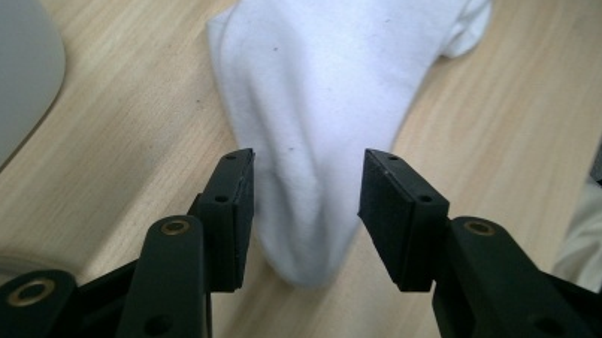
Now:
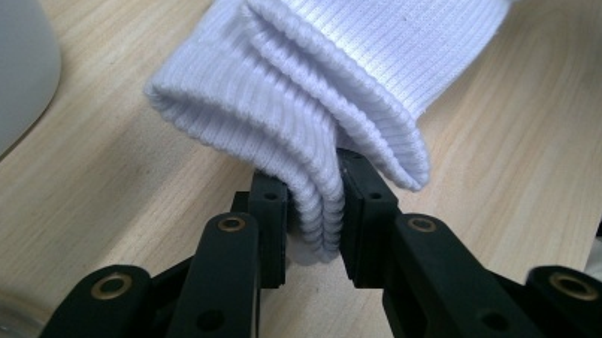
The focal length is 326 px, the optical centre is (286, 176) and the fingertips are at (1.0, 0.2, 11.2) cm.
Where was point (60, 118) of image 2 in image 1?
[70, 104]
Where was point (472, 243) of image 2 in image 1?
[458, 193]
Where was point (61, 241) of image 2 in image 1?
[81, 211]
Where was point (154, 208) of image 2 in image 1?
[159, 178]
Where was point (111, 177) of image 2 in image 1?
[118, 153]
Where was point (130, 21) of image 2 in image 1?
[123, 10]
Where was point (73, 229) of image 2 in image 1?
[90, 201]
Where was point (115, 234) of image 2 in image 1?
[127, 202]
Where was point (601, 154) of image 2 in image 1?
[594, 99]
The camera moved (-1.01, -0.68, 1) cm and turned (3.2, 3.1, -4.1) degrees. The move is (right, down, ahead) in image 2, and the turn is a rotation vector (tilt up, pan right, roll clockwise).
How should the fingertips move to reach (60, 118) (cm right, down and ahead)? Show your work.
Match in image 1: (70, 104)
Lens distortion: small
Without the rotation = (70, 104) rotated by (-3.2, -3.1, 4.1) degrees = (52, 104)
Shift in y = 104 - 118 = -14 px
Pixels from centre = 104 - 176 = -72 px
Depth = (focal length * move down - pixels from centre * move ahead) / shift = (326 * (-0.68) - (-72) * 1) / (-14) = (-221.68 - (-72)) / (-14) = -149.68 / (-14) = 10.7 cm
Right of the camera = (x - centre x) * depth / focal length = (60 - 286) * 10.7 / 326 = -7.4 cm
Down from the camera = (y - centre y) * depth / focal length = (118 - 176) * 10.7 / 326 = -1.9 cm
From the fingertips = (right, down, depth) - fingertips = (-7.4, -1.9, 10.7) - (1.0, 0.2, 11.2) = (-8.4, -2.1, -0.5) cm
Between the fingers? no
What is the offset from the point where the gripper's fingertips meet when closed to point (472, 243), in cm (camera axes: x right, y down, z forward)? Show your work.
Match in image 1: (458, 193)
Lens distortion: small
Without the rotation = (458, 193) rotated by (-3.2, -3.1, 4.1) degrees = (435, 222)
Shift in x = 435 - 472 = -37 px
Pixels from centre = 435 - 286 = 149 px
Depth = (focal length * move right - pixels from centre * move ahead) / shift = (326 * (-1.01) - 149 * 1) / (-37) = (-329.26 - 149) / (-37) = -478.26 / (-37) = 12.9 cm
Right of the camera = (x - centre x) * depth / focal length = (472 - 286) * 12.9 / 326 = 7.4 cm
Down from the camera = (y - centre y) * depth / focal length = (243 - 176) * 12.9 / 326 = 2.7 cm
From the fingertips = (right, down, depth) - fingertips = (7.4, 2.7, 12.9) - (1.0, 0.2, 11.2) = (6.4, 2.5, 1.7) cm
Between the fingers? no
